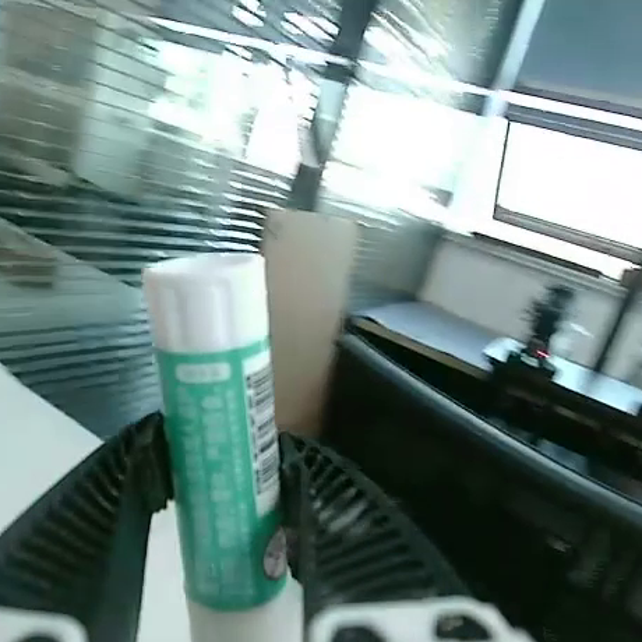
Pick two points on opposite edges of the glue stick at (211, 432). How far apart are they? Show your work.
Physical size ~ 2.1 cm
Endpoints: (166, 436), (275, 427)
Size in the image = sqrt((275 - 166)**2 + (436 - 427)**2) = 109 px
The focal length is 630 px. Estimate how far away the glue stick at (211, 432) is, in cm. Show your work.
Depth = focal length * physical size / size in the image = 630 * 2.1 / 109 = 12.1 cm
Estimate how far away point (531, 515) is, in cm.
50.5
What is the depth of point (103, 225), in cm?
91.2
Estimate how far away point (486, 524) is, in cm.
54.6
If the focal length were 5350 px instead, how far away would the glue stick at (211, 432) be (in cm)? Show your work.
Depth = focal length * physical size / size in the image = 5350 * 2.1 / 109 = 103.1 cm
